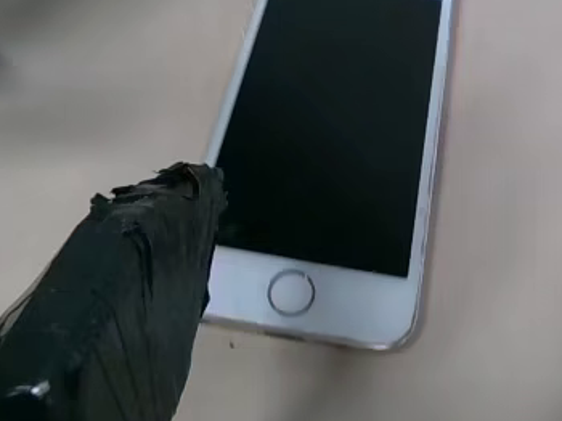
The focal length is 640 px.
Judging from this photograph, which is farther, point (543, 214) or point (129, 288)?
point (543, 214)

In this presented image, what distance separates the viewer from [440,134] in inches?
6.19

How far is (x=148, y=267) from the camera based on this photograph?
0.075 meters

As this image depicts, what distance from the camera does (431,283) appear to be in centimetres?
14.1

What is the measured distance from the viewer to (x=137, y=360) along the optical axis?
0.237ft

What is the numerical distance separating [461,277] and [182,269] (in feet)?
0.250

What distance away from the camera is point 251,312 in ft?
0.460

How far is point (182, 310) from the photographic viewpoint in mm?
87

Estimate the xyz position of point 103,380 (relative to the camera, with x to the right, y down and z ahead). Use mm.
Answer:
(-17, 16, 65)

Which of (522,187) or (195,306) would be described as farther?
(522,187)

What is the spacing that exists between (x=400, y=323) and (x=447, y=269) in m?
0.017

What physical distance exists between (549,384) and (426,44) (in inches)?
3.64

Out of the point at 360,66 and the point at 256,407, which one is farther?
the point at 360,66

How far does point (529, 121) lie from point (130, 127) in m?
0.101

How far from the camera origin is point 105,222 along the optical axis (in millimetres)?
76

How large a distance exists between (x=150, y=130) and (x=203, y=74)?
0.83 inches

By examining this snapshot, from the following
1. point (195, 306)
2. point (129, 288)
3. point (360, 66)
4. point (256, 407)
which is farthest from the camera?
point (360, 66)

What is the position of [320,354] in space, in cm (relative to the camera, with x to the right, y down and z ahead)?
(0.9, 3.0, 13.6)

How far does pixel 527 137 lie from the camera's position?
15.5 centimetres

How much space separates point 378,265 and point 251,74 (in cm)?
6.1

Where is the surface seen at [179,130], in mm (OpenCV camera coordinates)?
(-25, -20, 159)

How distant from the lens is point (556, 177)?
0.491 feet

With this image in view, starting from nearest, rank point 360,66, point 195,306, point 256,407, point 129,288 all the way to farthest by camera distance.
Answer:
point 129,288 < point 195,306 < point 256,407 < point 360,66
